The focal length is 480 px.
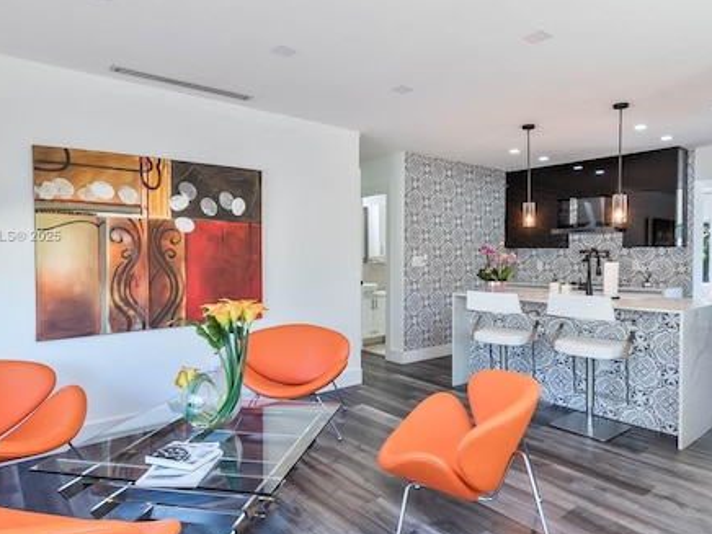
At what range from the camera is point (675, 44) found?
2.76 metres

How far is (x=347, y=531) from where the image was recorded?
251 cm

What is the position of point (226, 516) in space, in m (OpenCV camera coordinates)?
(-0.67, 1.29, 2.62)

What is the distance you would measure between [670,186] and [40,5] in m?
6.31

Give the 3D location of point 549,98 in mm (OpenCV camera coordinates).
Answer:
(1598, -1390, 3812)

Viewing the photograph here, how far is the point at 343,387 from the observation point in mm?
5017

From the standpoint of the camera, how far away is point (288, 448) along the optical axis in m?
2.57

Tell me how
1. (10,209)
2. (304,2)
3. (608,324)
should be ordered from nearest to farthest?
1. (304,2)
2. (10,209)
3. (608,324)

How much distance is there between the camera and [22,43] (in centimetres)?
294

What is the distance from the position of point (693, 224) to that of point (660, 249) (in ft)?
1.60

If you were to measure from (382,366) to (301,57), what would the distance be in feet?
12.9

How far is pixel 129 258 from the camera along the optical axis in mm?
3673

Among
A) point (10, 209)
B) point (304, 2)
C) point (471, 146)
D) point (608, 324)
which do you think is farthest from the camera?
point (471, 146)

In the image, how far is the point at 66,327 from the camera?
346 cm

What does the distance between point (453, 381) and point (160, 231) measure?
320 centimetres

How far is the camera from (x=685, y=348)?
134 inches

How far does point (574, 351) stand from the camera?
360cm

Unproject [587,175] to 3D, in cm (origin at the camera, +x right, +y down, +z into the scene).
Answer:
(313, -124, 630)

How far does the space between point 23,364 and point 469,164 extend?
5.63 m

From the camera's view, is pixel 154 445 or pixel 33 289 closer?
pixel 154 445

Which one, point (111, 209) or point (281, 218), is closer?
point (111, 209)

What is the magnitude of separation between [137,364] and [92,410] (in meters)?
0.41

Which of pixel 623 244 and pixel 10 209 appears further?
pixel 623 244
